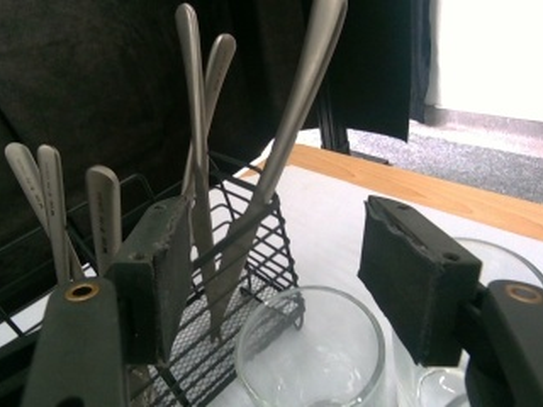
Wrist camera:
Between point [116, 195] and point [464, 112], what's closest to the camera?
Point [116, 195]

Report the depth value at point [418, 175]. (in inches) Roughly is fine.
Around 18 in

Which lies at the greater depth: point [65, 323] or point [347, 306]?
Point [347, 306]

